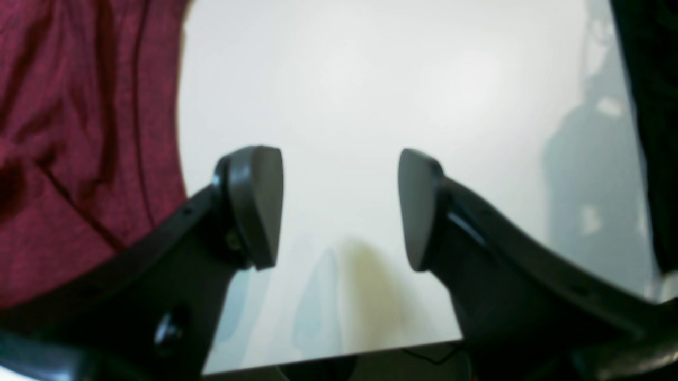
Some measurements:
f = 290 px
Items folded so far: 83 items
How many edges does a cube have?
A cube has 12 edges.
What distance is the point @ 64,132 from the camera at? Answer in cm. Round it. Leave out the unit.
14
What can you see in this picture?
Your two dark gripper fingers are open above a shiny white surface, with dark red fabric on the left and something black along the right edge.
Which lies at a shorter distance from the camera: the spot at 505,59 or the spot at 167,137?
spot at 167,137
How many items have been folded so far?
83 items have been folded so far.
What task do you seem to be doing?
You seem to be handling or folding cloth on a table.
